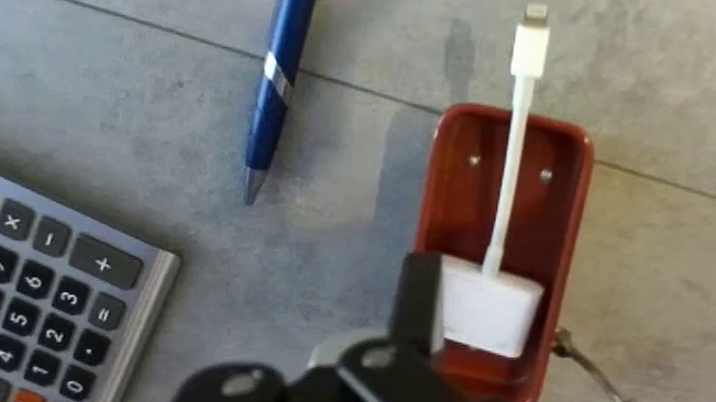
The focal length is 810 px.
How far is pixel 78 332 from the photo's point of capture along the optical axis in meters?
0.347

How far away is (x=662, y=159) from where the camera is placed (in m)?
0.287

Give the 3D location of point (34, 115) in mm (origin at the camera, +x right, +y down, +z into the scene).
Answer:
(-124, -33, 338)

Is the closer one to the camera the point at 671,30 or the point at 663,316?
the point at 671,30

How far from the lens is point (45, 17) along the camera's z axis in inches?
12.80

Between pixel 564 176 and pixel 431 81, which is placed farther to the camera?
pixel 431 81

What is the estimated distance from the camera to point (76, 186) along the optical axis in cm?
34.3

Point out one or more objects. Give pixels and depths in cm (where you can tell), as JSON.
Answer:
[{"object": "plug", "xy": [530, 49], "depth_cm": 25.5}, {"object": "cable", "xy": [504, 215]}, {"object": "red wagon", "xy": [558, 234], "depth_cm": 27.1}]

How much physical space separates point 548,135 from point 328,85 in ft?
0.291

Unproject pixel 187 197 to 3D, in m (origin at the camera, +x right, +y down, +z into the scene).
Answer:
(-0.066, -0.002, 0.334)

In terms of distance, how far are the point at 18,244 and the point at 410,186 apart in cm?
15.5

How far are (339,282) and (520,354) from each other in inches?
3.32

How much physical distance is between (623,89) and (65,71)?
212 millimetres

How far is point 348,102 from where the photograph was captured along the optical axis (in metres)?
0.308

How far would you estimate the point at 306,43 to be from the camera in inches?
12.01

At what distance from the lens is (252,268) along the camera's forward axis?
33.7cm

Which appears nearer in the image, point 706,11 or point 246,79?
point 706,11

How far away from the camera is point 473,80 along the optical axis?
0.968ft
